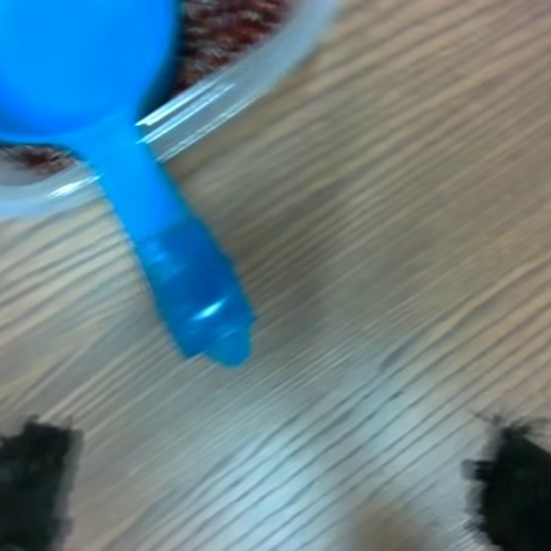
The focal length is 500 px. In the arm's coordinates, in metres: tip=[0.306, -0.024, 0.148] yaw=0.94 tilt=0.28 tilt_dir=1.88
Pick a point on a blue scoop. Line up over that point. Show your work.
Blue scoop: at (43, 71)
Going straight down, the gripper lands at: (246, 338)
Gap right in the image ≈ -0.072 m
Gap up in the image ≈ 0.090 m
Image right, in the arm's axes = (cos(yaw), sin(yaw)) = (cos(0.94), sin(0.94)) = (0.590, 0.808)
Image up, in the arm's axes = (-sin(yaw), cos(yaw)) = (-0.808, 0.590)
Move = gap right × image right + gap up × image up = -0.072 × (0.590, 0.808) + 0.090 × (-0.808, 0.590) = (-0.115, -0.005) m
Target = tip + move = (0.306, -0.024) + (-0.115, -0.005) = (0.191, -0.029) m
Distance to move = √((-0.115)² + (-0.005)²) = 0.115 m
Lined up before moving (within 0.02 m)? 0.115 ≥ 0.02, so no
